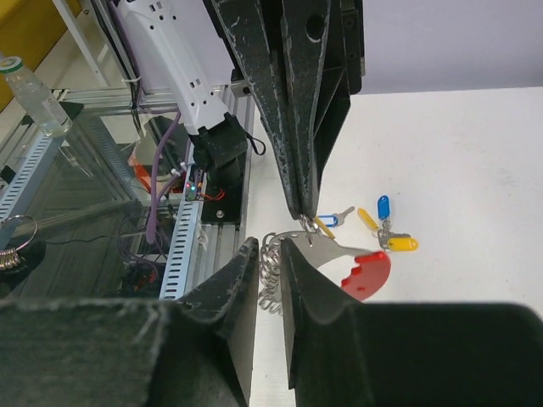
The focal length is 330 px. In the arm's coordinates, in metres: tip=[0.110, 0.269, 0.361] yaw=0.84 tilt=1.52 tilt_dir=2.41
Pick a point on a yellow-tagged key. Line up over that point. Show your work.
Yellow-tagged key: at (396, 243)
Where the gripper would land: (290, 376)
Gap right in the image ≈ 0.175 m
Gap up in the image ≈ 0.187 m
Image right, in the arm's axes = (cos(yaw), sin(yaw)) = (cos(0.84), sin(0.84)) = (0.667, 0.745)
Image up, in the arm's axes = (-sin(yaw), cos(yaw)) = (-0.745, 0.667)
Move = gap right × image right + gap up × image up = 0.175 × (0.667, 0.745) + 0.187 × (-0.745, 0.667) = (-0.023, 0.255) m
Goal = tip + move = (0.110, 0.269) + (-0.023, 0.255) = (0.087, 0.524) m
Distance to move = √((-0.023)² + 0.255²) = 0.256 m
Already lined up (within 0.02 m)? 0.256 ≥ 0.02, so no
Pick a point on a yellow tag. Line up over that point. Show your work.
Yellow tag: at (362, 214)
Where the gripper would land: (290, 376)
Gap right in the image ≈ 0.132 m
Gap up in the image ≈ 0.248 m
Image right, in the arm's axes = (cos(yaw), sin(yaw)) = (cos(0.84), sin(0.84)) = (0.667, 0.745)
Image up, in the arm's axes = (-sin(yaw), cos(yaw)) = (-0.745, 0.667)
Move = gap right × image right + gap up × image up = 0.132 × (0.667, 0.745) + 0.248 × (-0.745, 0.667) = (-0.097, 0.264) m
Goal = tip + move = (0.110, 0.269) + (-0.097, 0.264) = (0.013, 0.533) m
Distance to move = √((-0.097)² + 0.264²) = 0.281 m
Already lined up (within 0.02 m)? 0.281 ≥ 0.02, so no
